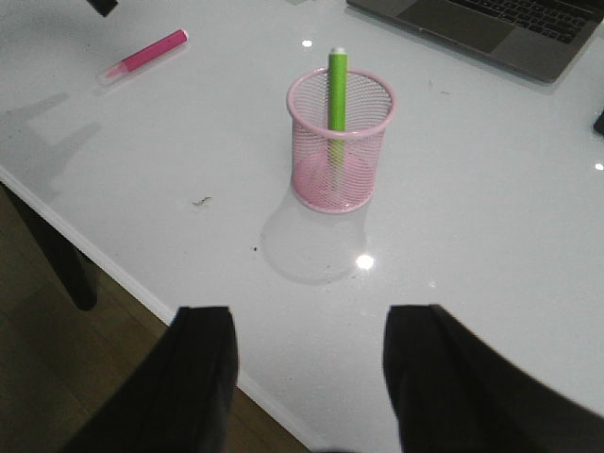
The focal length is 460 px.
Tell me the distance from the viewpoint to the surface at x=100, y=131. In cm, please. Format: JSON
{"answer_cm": 49.7}
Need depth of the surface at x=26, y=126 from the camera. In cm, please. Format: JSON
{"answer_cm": 50.0}
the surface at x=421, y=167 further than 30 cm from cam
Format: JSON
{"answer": true}
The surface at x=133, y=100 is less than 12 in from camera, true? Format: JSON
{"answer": false}
